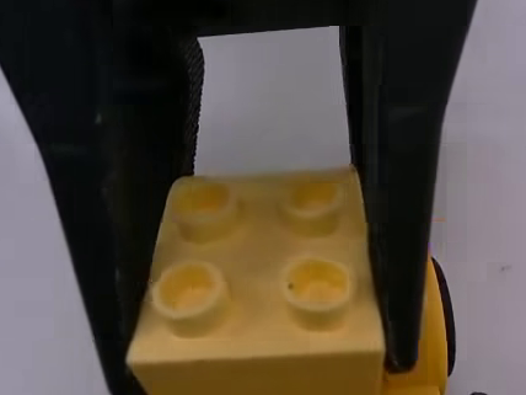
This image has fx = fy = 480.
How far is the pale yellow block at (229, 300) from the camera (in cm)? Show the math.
Real size ≈ 3.2 cm
Endpoints: (143, 306), (372, 291)
Size in pixels = √((372 − 143)² + (306 − 291)²) = 229 px
Distance = focal length × real size ÷ size in pixels = 480 × 3.2 ÷ 229 = 6.7 cm
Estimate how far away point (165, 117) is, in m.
0.094
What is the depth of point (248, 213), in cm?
7.9
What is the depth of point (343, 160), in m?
0.160
